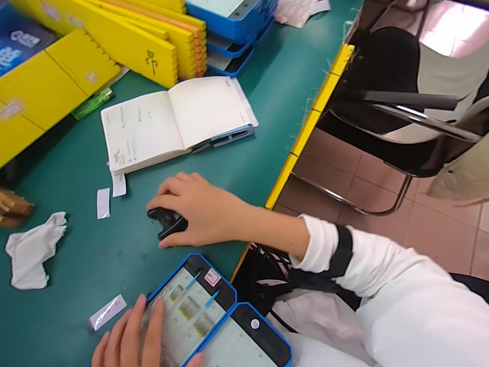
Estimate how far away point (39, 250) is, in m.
0.289
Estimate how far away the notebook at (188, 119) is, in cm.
35.9
